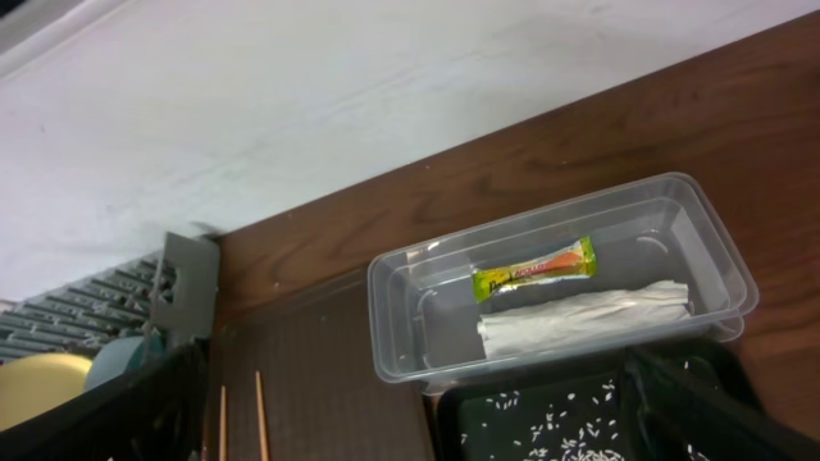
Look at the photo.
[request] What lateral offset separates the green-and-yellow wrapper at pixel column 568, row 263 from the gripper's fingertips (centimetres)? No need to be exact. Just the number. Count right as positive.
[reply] 17
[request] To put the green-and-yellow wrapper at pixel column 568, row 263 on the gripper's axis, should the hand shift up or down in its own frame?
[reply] down
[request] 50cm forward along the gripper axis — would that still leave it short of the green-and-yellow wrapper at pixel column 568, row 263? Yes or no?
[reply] no
